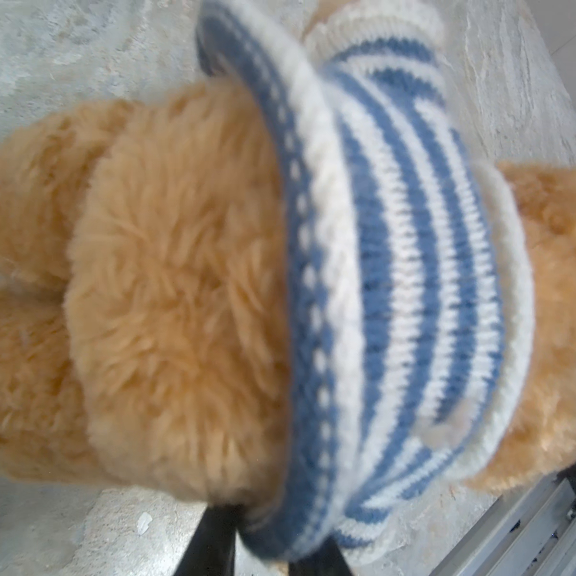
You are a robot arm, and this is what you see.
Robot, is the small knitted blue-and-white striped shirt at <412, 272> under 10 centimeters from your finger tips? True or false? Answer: True
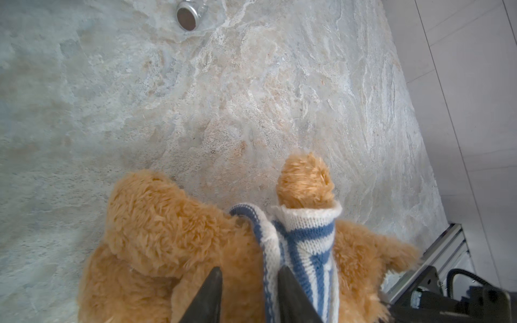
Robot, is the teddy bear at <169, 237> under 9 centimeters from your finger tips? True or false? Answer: True
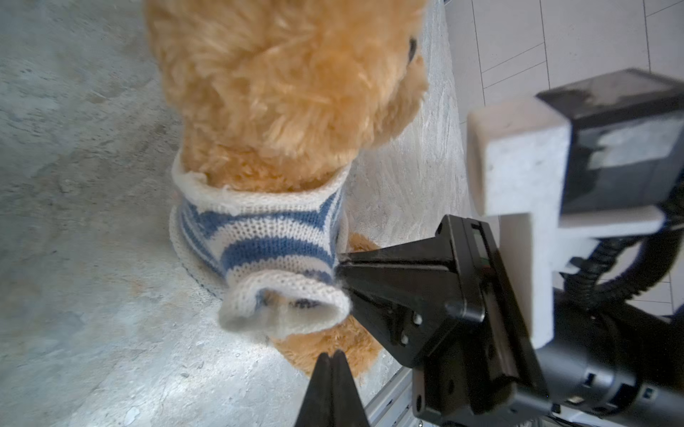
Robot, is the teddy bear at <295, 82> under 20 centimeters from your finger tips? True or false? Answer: True
